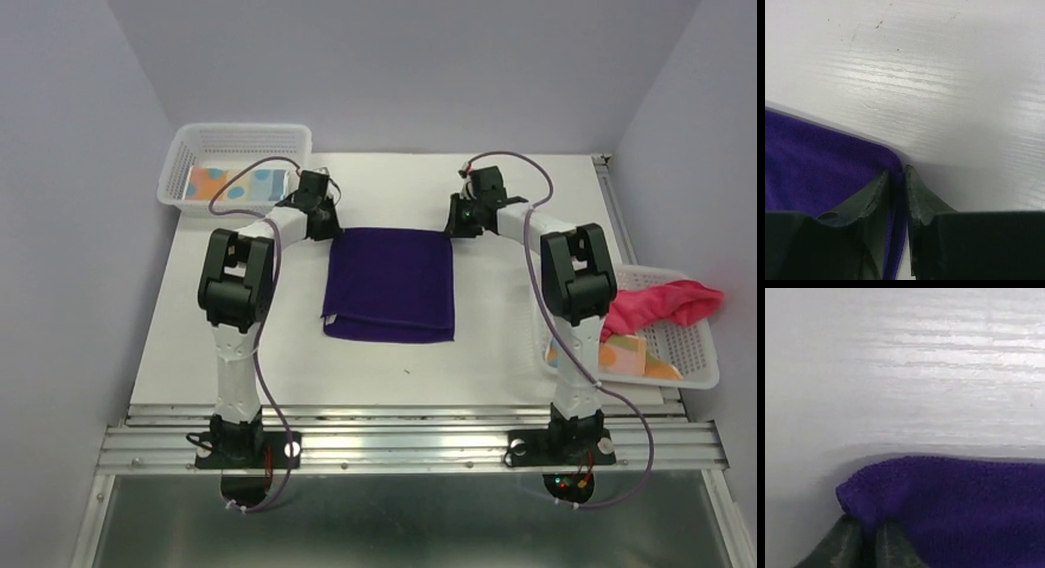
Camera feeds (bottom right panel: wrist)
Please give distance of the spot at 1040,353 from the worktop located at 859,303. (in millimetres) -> 56 mm.
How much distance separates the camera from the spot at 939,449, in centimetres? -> 15.1 cm.
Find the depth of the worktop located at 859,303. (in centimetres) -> 13.7 cm.
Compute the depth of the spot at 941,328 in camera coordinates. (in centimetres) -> 14.5 cm.
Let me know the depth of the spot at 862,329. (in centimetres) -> 13.9 cm.
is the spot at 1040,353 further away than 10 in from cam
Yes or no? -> No.
